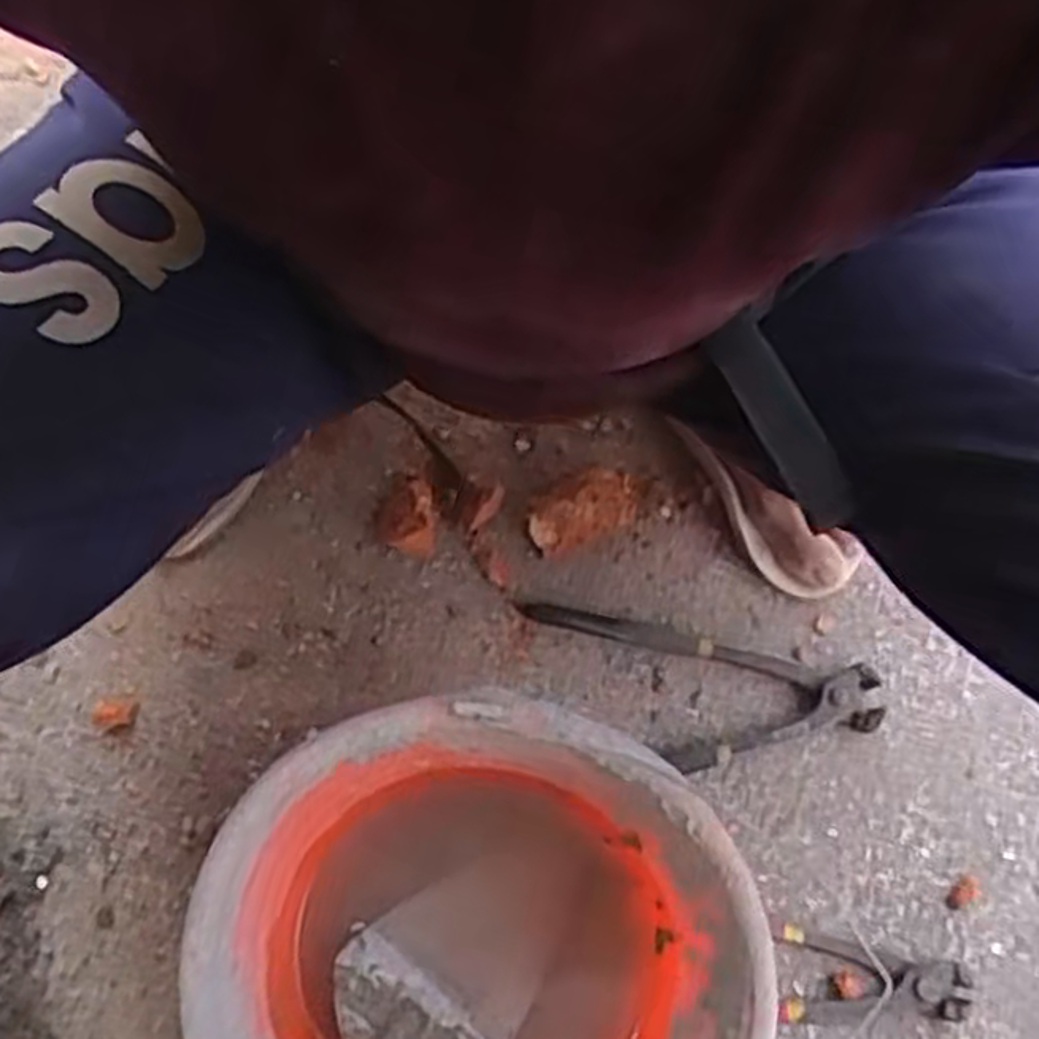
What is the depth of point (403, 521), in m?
0.680
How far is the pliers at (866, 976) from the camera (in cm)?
61.5
